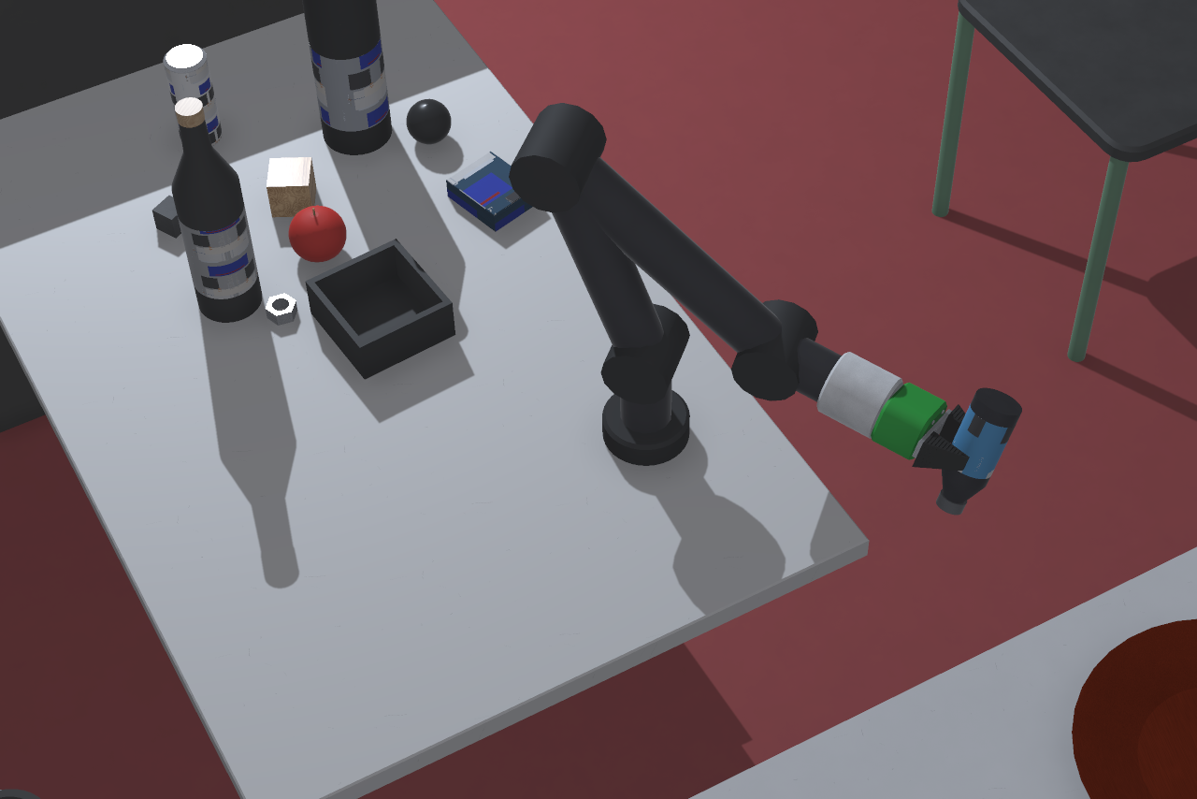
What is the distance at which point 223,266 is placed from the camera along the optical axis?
2.441m

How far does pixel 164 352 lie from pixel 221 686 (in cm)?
47.7

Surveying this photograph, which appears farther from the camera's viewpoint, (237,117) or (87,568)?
(87,568)

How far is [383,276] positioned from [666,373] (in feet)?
1.491

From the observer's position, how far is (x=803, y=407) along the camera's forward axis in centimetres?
335.0

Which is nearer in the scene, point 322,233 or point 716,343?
point 322,233

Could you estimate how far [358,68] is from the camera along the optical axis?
2.596 metres

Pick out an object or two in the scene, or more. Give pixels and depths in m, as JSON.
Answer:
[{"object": "can", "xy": [193, 83], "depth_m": 2.624}, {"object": "ball", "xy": [428, 122], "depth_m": 2.665}]

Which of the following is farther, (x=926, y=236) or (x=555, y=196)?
(x=926, y=236)

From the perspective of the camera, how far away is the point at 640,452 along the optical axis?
7.658ft

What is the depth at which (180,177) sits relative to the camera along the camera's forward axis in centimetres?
236.7

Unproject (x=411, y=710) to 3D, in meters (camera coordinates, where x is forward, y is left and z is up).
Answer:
(2.154, 0.188, -0.313)

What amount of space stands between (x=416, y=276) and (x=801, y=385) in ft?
1.651

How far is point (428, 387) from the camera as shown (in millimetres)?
2438

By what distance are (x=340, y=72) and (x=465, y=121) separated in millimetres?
204

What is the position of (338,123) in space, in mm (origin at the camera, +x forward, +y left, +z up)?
(2660, 323, 344)

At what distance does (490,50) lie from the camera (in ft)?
12.901

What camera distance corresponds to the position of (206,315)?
8.253 feet
